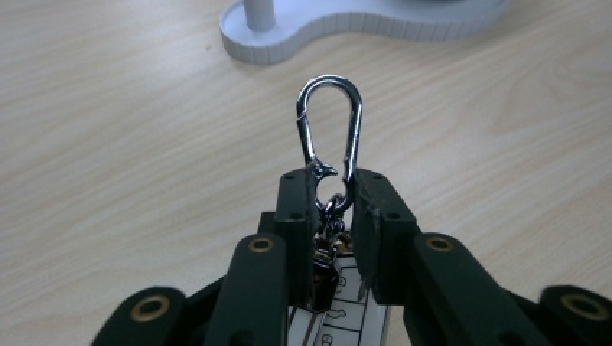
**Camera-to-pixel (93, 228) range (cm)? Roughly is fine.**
roughly 17cm

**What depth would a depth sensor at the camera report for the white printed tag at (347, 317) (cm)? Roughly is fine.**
roughly 10cm

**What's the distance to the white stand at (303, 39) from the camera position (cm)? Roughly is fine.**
roughly 22cm

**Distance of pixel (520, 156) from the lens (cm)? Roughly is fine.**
roughly 18cm

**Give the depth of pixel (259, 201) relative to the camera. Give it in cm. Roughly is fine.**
roughly 17cm

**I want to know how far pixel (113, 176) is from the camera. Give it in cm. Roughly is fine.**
roughly 18cm

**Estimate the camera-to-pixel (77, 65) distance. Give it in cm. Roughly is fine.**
roughly 23cm

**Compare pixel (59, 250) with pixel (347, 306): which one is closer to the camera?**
pixel (347, 306)

